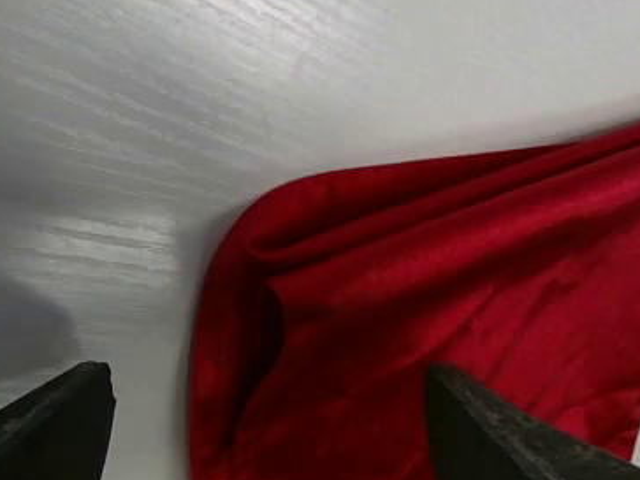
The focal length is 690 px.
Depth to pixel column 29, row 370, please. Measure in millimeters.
Roughly 145 mm.
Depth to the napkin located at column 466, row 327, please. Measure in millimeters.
Roughly 227 mm.
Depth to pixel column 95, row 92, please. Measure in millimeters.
Roughly 130 mm.
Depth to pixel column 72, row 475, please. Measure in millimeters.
Roughly 119 mm.
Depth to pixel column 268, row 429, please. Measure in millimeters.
Roughly 194 mm.
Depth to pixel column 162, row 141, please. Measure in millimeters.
Roughly 142 mm.
